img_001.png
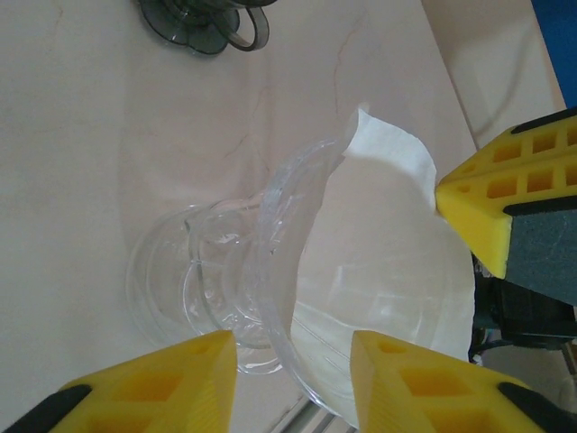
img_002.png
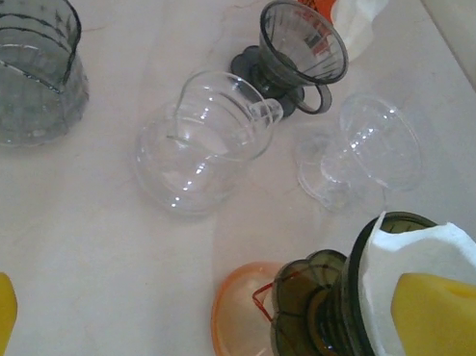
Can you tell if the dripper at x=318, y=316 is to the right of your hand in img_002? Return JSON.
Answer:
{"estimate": true}
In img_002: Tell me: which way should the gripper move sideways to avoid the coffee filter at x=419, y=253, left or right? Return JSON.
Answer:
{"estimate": "left"}
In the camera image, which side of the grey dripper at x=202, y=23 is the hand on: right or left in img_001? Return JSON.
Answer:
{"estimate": "right"}
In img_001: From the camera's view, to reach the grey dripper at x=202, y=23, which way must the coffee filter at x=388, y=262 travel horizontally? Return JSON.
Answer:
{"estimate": "left"}
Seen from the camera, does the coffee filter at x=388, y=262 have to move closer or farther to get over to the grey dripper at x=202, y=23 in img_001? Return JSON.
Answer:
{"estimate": "farther"}
